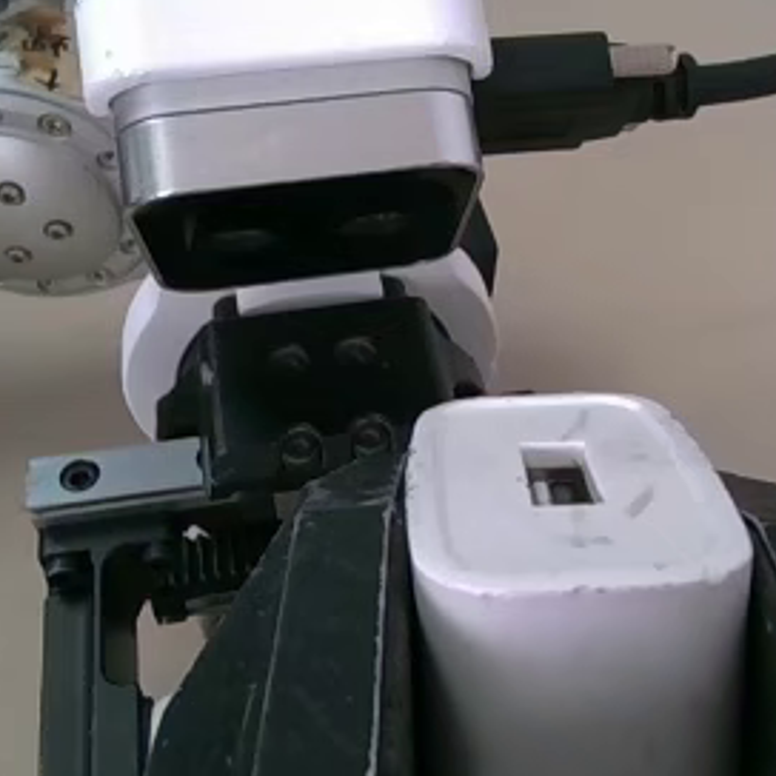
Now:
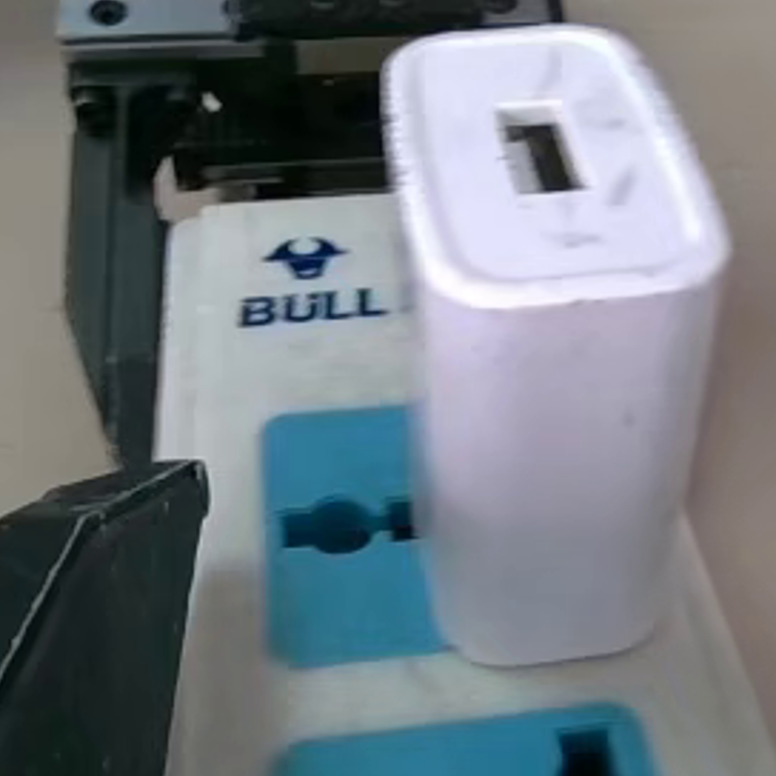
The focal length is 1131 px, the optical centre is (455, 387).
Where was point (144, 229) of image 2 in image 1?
[124, 713]
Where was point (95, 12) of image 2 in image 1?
[66, 476]
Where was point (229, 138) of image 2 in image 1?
[211, 569]
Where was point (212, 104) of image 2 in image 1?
[193, 532]
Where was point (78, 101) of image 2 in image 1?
[51, 569]
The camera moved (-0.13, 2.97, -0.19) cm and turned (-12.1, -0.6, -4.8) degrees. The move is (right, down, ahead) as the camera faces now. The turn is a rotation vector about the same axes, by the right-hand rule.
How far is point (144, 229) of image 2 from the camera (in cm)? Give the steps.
Match in image 1: (124, 713)
Lens distortion: small
With the camera's turn undone = (124, 713) rotated by (12.1, 0.6, 4.8) degrees = (133, 438)
Shift in y = 438 - 229 = 209 px
Pixels from centre = 438 - 387 = 51 px
Depth = (focal length × move down - pixels from centre × move ahead) / shift = (1131 × 2.97 - 51 × (-0.19)) / 209 = (3359.07 - (-9.69)) / 209 = 3368.76 / 209 = 16.1 cm
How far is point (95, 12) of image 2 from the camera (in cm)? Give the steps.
Match in image 1: (66, 476)
Lens distortion: small
With the camera's turn undone = (66, 476) rotated by (12.1, 0.6, 4.8) degrees = (80, 204)
Shift in y = 204 - 12 = 192 px
Pixels from centre = 204 - 387 = -183 px
Depth = (focal length × move down - pixels from centre × move ahead) / shift = (1131 × 2.97 - (-183) × (-0.19)) / 192 = (3359.07 - 34.77) / 192 = 3324.3 / 192 = 17.3 cm
